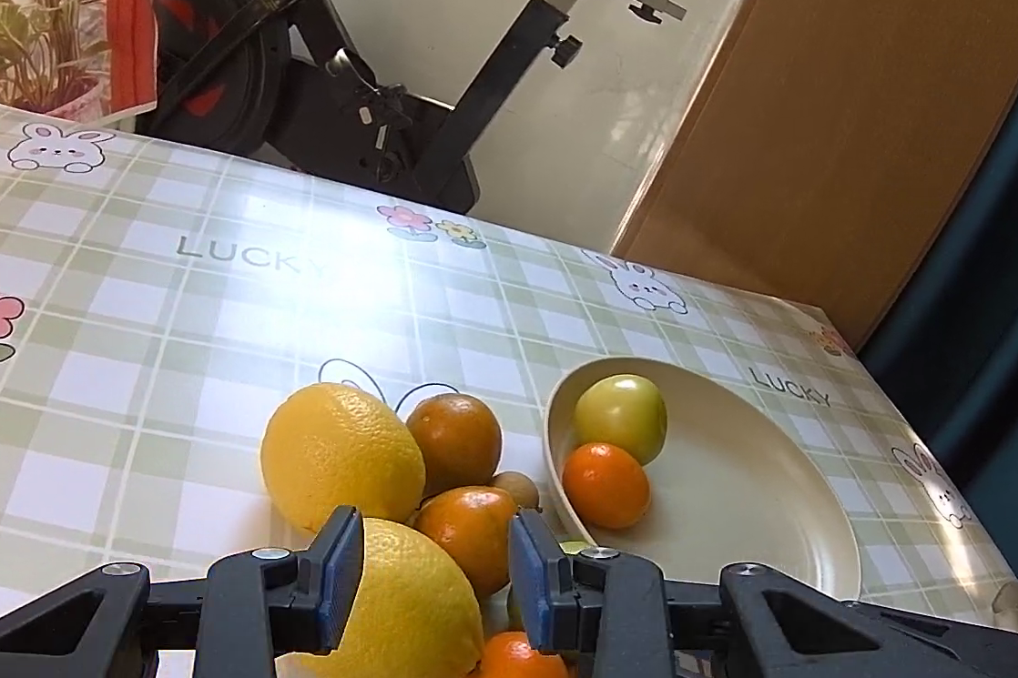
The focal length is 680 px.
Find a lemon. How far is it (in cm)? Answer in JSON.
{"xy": [333, 448], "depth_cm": 22.5}
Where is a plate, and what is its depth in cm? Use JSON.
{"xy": [732, 489], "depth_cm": 35.1}
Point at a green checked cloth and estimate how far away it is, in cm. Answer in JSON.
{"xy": [9, 349], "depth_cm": 26.1}
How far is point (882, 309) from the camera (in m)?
0.649
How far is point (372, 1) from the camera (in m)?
1.265
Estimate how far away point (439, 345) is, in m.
0.374
